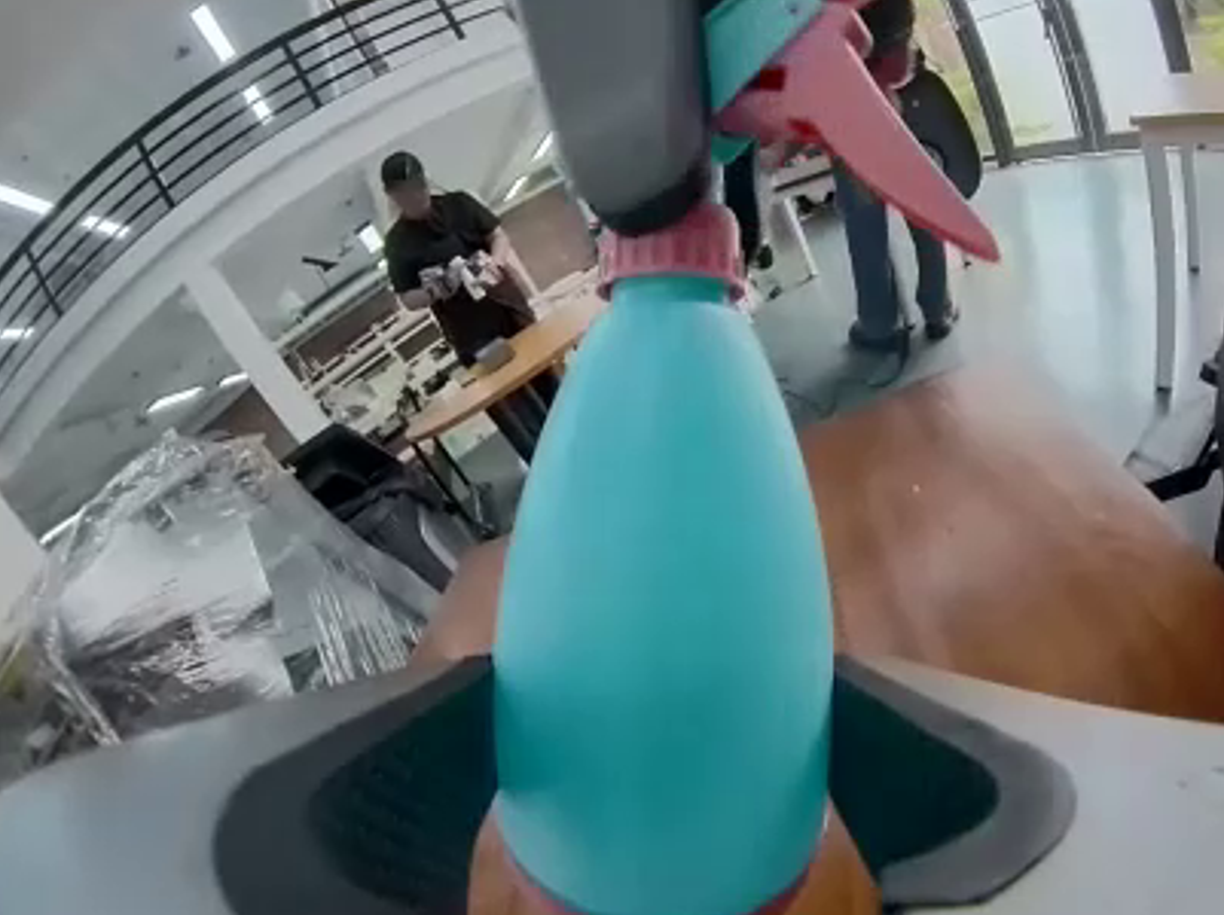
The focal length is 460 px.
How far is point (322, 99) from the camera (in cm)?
252.1
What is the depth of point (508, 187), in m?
4.291
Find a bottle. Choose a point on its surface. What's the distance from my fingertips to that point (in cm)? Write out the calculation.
Where the fingertips would meet: pixel (690, 647), depth: about 11.0 cm
Bottle: pixel (666, 602), depth: about 6.5 cm
Ahead = object depth - fingertip depth = 6.5 - 11.0 = -4.5 cm
Right of the fingertips: about -0.7 cm
Down from the fingertips: about -2.9 cm
Distance = sqrt(ahead^2 + right^2 + down^2) = sqrt((-4.5)^2 + (-0.7)^2 + (-2.9)^2) = 5.4 cm
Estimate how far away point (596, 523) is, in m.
0.070
